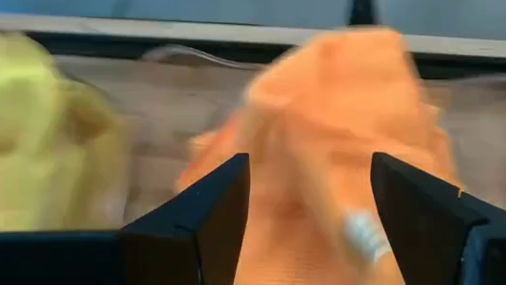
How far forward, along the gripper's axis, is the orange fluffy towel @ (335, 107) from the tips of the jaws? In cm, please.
10.9cm.
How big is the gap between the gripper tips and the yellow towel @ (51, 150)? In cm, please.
Looks like 21.7cm.
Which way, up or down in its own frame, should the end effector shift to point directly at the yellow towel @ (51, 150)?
The gripper should go down.
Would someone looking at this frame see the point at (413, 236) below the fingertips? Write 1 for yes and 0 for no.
1.
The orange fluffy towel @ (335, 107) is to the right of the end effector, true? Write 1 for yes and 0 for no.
1
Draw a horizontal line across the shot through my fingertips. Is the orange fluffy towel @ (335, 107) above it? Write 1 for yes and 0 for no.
1.
